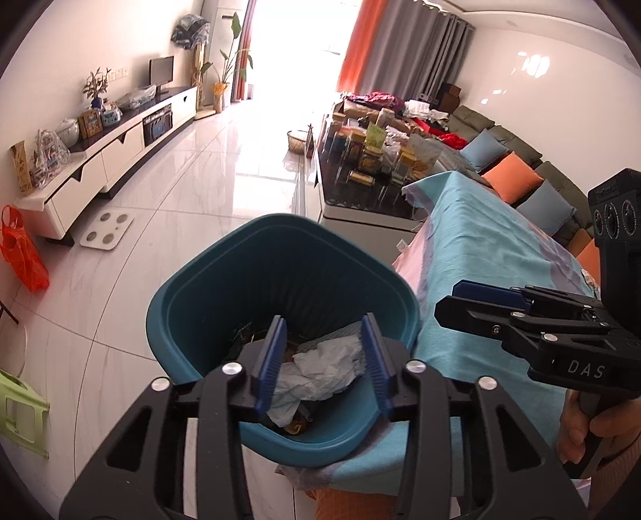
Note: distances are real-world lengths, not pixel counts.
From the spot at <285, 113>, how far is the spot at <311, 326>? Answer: 3.157 meters.
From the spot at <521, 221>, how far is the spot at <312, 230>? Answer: 0.368 meters.
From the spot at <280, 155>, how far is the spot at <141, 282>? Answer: 1.437 meters.
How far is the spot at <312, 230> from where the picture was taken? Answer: 0.244 meters.
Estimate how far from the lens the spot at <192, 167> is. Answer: 1.479 meters.
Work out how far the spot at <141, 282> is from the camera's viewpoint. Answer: 0.808 meters.
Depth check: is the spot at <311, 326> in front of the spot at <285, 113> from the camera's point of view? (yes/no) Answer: Yes.
